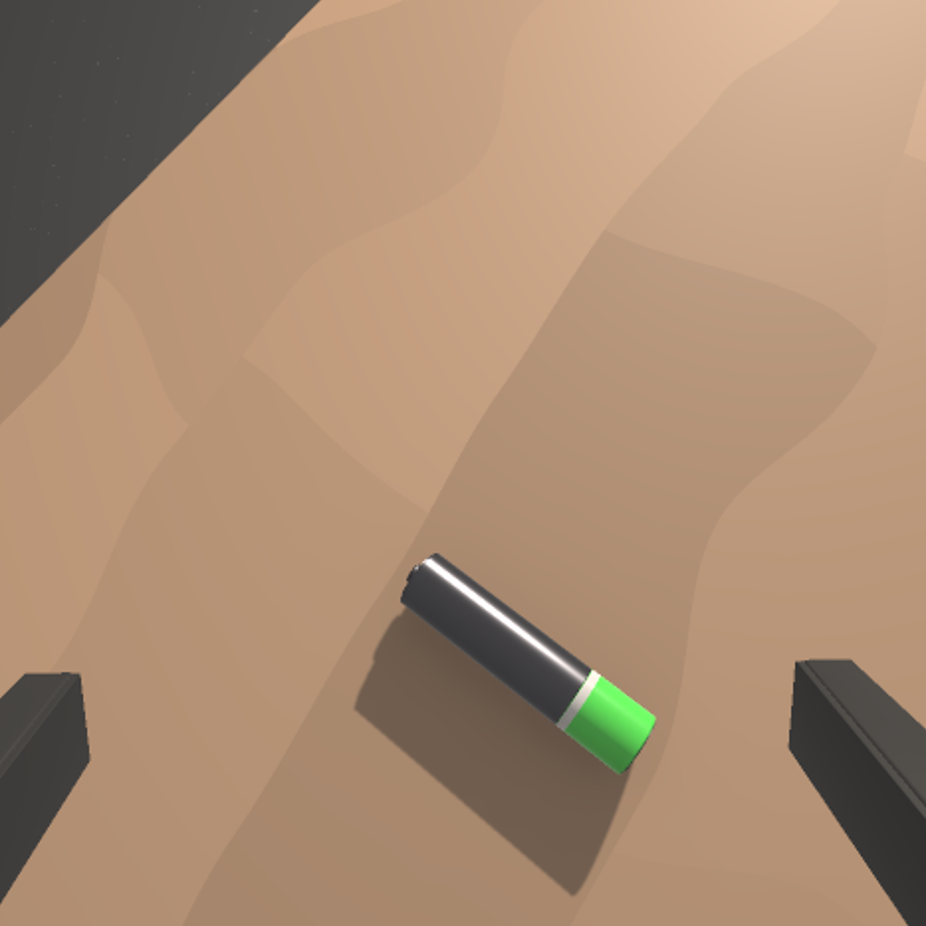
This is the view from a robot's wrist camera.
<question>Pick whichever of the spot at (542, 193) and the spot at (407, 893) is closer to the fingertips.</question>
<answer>spot at (407, 893)</answer>
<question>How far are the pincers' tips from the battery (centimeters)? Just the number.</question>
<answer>4</answer>
